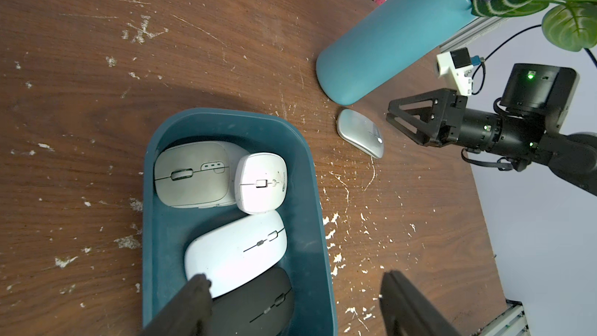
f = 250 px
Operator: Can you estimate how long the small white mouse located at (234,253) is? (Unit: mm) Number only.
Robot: 107
